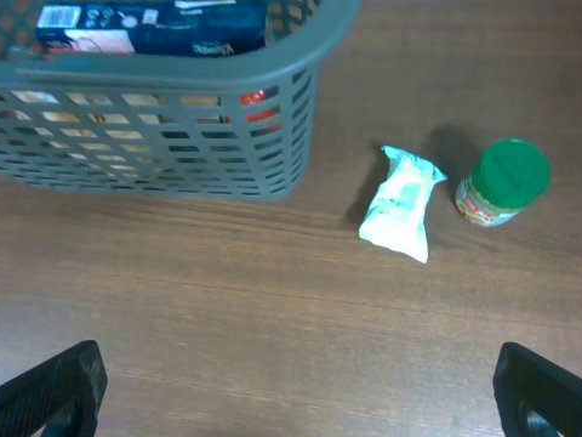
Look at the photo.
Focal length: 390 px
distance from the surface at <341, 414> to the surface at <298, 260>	0.163 m
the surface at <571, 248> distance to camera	0.424 m
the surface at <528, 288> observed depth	0.414 m
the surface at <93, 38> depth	0.451 m
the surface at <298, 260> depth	0.444 m
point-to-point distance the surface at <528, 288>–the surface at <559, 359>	0.075 m
